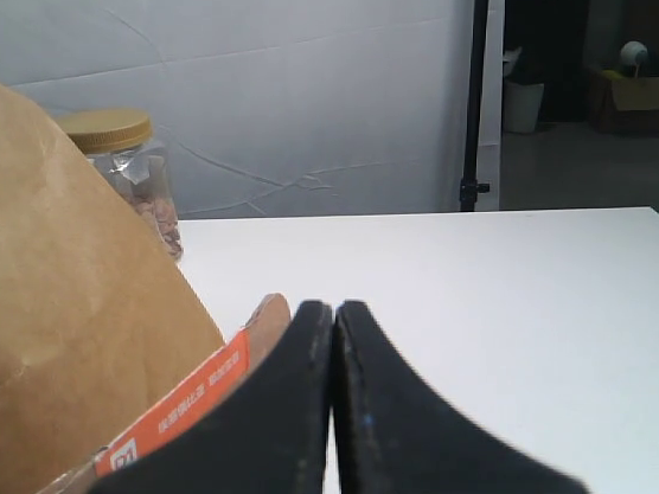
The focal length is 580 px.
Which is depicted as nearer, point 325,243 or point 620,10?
point 325,243

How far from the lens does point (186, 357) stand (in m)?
0.362

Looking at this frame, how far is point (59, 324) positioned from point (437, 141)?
785 millimetres

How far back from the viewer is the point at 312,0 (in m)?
0.845

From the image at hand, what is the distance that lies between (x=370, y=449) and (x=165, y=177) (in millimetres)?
572

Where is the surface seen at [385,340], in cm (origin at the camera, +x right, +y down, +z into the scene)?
(0.9, 1.6, 9.9)

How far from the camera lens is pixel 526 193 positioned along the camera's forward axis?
8.363ft

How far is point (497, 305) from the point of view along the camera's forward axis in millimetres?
529

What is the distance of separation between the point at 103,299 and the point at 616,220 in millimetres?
584

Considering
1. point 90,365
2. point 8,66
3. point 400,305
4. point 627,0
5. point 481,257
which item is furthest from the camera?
point 627,0

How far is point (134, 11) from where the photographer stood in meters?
0.842

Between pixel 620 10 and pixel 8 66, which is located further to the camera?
pixel 620 10

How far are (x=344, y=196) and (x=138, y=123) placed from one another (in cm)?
49.5

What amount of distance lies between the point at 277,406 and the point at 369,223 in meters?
0.623

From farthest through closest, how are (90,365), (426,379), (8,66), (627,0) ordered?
(627,0), (8,66), (426,379), (90,365)

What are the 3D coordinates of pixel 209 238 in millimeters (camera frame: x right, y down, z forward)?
(-139, -10, 672)

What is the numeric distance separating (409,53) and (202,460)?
89.4cm

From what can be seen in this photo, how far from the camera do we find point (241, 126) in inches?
36.26

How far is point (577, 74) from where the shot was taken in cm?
328.2

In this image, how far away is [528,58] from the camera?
10.635ft

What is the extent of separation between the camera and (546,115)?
11.091 ft

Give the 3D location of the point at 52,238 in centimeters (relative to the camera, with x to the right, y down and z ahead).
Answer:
(-13.0, -0.4, 27.5)

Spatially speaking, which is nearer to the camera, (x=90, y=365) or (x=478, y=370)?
(x=90, y=365)
